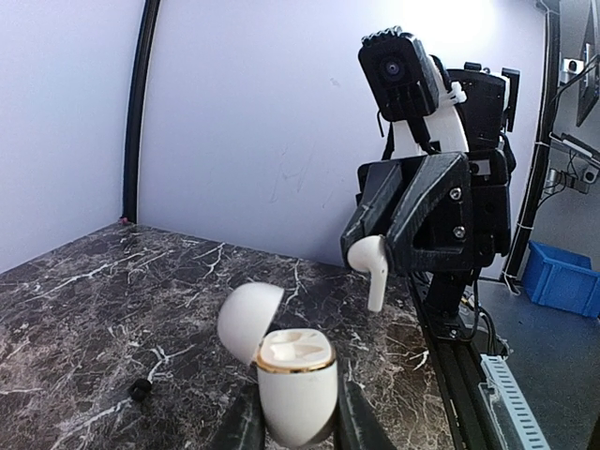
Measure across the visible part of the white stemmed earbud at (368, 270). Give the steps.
Real size ≈ 3.2 cm
Opposite edges: (364, 238), (375, 312)
Apparent size = √((375 − 364)² + (312 − 238)²) = 75 px
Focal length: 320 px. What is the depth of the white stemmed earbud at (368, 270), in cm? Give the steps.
Distance from the camera = focal length × real size ÷ apparent size = 320 × 3.2 ÷ 75 = 13.7 cm
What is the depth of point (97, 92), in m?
0.602
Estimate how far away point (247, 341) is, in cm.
7.8
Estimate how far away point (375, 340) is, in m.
0.430
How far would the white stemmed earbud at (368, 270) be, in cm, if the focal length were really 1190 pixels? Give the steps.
Distance from the camera = focal length × real size ÷ apparent size = 1190 × 3.2 ÷ 75 = 50.8 cm
